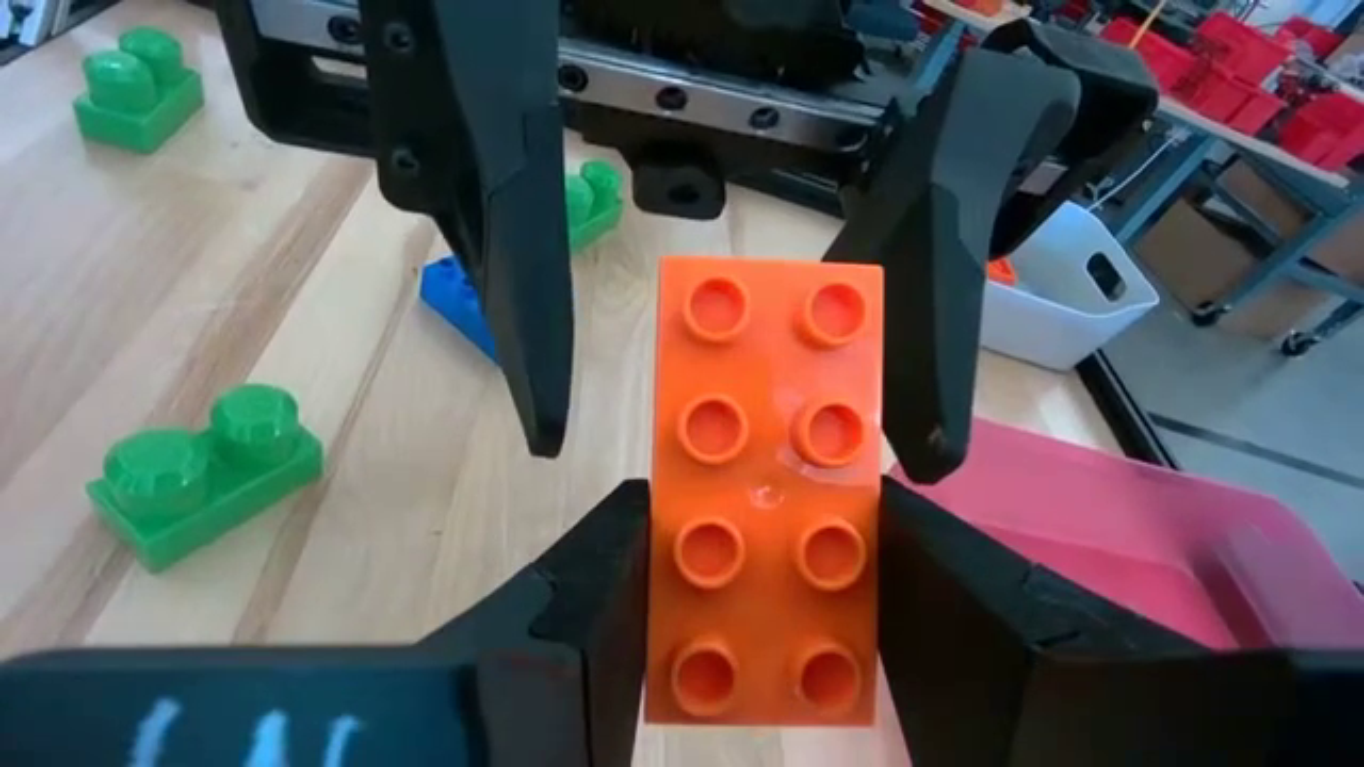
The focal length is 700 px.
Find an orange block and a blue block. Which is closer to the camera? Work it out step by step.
Orange block: pixel (770, 322), depth ~ 9.6 cm
Blue block: pixel (448, 290), depth ~ 32.9 cm
Depths: 9.6 < 32.9
Closer to the camera: orange block
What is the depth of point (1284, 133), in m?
2.141
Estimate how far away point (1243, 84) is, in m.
2.027
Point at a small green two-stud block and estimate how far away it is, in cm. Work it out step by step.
Pixel: (143, 92)
Opposite edges: (82, 129), (182, 64)
Size in pixels = sqrt((182 - 82)**2 + (129 - 64)**2) = 119 px
Actual size ~ 5.7 cm
Distance = focal length * actual size / size in pixels = 700 * 5.7 / 119 = 33.5 cm
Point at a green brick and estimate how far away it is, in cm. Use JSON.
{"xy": [186, 482], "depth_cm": 21.2}
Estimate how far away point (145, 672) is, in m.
0.035
